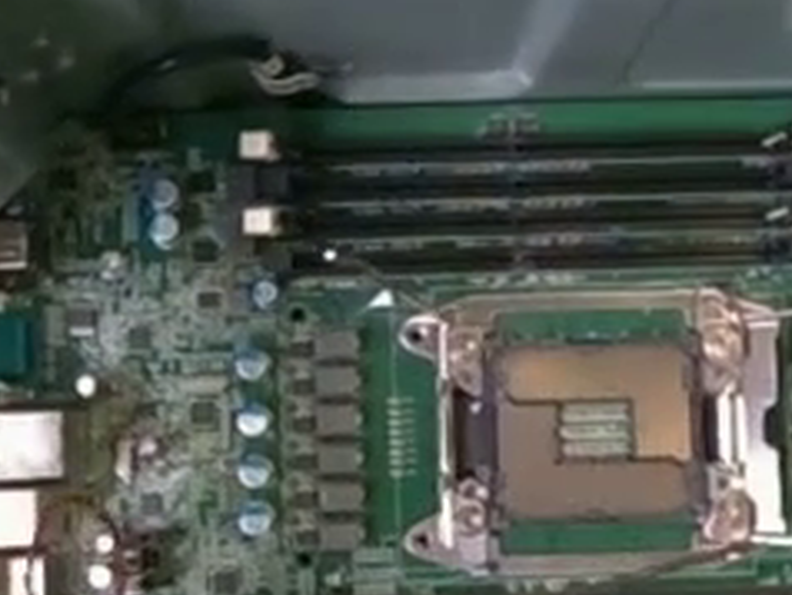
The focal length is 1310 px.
Q: Suppose the picture is shown in a mirror. Does the ram then appear on the right?
Options: yes | no
A: no
Q: After a pan to centre the CPU socket that stops halfway, on which side of centre does the CPU socket remain, right or left?
Options: left | right
A: right
Q: If the image were flipped top to bottom before planning, on which side, left or right, would the CPU socket appear?
Options: left | right
A: right
Q: In the picture, is moving to the ram from the centre a move away from or towards the right edge?
Options: towards | away from
A: towards
